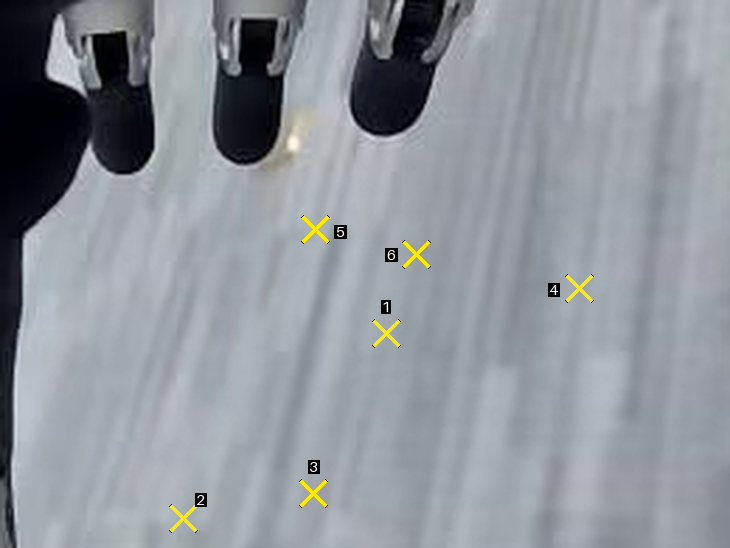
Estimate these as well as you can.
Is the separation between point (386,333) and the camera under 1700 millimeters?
yep

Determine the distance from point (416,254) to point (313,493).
307 millimeters

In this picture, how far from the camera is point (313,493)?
1009 millimeters

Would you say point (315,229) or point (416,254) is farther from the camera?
point (315,229)

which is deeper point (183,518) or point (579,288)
point (183,518)

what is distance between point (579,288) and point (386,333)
242 millimeters

